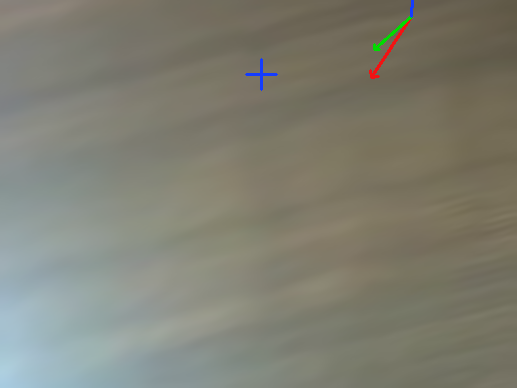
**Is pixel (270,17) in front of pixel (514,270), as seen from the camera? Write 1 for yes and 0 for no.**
0

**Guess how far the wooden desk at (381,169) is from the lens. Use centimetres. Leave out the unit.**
35.3

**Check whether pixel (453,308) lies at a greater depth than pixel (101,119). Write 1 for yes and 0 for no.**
0

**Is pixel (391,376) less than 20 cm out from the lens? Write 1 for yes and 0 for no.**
0

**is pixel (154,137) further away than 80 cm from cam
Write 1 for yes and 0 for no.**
0

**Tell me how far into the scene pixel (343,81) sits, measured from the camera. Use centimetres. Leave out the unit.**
37.3

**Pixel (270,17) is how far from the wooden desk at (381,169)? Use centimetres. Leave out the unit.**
11.2

